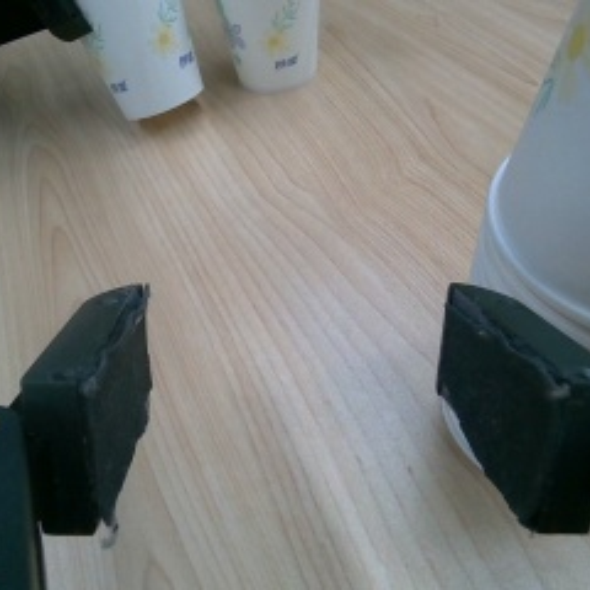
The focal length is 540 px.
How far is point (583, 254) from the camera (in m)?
0.10
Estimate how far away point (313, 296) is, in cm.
23.8
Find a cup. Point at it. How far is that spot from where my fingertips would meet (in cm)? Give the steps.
Where the fingertips would meet: pixel (294, 326), depth: about 11.2 cm
Cup: pixel (269, 25), depth: about 30.5 cm
Ahead = object depth - fingertip depth = 30.5 - 11.2 = 19.3 cm
Right of the fingertips: about 0.1 cm
Down from the fingertips: about -16.1 cm
Straight-line distance = sqrt(ahead^2 + right^2 + down^2) = sqrt(19.3^2 + 0.1^2 + (-16.1)^2) = 25.1 cm
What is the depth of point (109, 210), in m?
0.30
